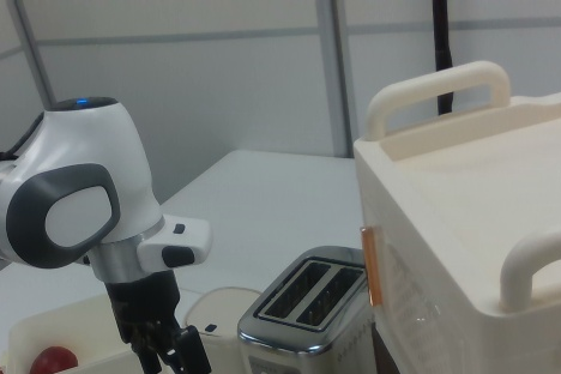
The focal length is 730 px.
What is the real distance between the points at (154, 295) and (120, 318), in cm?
5.0
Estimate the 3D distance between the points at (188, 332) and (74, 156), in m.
0.22
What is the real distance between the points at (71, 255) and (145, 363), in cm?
25.2
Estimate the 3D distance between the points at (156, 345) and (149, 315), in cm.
4.3
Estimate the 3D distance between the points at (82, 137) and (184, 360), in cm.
25.1
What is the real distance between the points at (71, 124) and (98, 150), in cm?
3.4
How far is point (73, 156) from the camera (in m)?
0.65
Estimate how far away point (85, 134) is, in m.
0.66
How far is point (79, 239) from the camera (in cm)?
65.0
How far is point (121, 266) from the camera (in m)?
0.73
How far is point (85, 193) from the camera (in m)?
0.64
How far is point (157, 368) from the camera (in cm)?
88.6
